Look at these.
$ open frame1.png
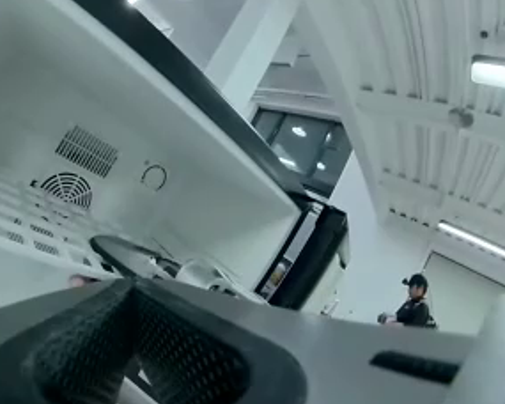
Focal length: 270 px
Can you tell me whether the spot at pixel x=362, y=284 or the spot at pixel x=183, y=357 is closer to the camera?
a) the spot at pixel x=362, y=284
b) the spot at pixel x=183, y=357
b) the spot at pixel x=183, y=357
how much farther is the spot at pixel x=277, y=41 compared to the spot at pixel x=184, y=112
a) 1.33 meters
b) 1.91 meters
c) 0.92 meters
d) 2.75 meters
a) 1.33 meters
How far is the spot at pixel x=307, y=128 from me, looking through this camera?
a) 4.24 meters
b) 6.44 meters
b) 6.44 meters
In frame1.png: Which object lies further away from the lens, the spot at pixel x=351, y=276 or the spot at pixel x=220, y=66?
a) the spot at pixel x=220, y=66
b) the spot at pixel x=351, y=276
b) the spot at pixel x=351, y=276
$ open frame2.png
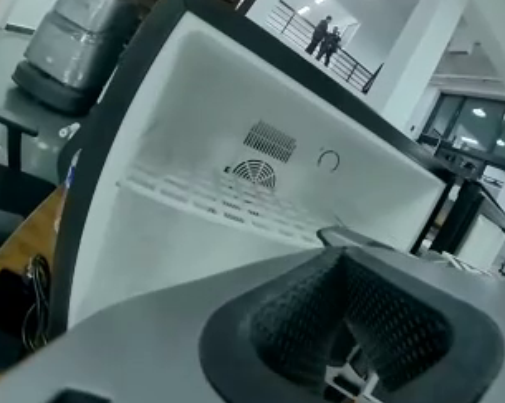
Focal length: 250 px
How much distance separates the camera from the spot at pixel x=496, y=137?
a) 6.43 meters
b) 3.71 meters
b) 3.71 meters
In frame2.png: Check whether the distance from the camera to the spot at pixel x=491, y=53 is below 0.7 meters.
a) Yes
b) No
b) No
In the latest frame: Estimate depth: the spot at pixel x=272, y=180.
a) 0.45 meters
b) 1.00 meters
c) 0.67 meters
a) 0.45 meters
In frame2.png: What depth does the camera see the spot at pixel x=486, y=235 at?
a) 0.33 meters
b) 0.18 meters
a) 0.33 meters
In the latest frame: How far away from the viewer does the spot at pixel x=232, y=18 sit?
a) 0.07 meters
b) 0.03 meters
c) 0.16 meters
c) 0.16 meters
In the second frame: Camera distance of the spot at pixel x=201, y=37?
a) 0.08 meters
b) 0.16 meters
b) 0.16 meters
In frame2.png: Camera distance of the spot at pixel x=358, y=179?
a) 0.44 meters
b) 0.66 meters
a) 0.44 meters
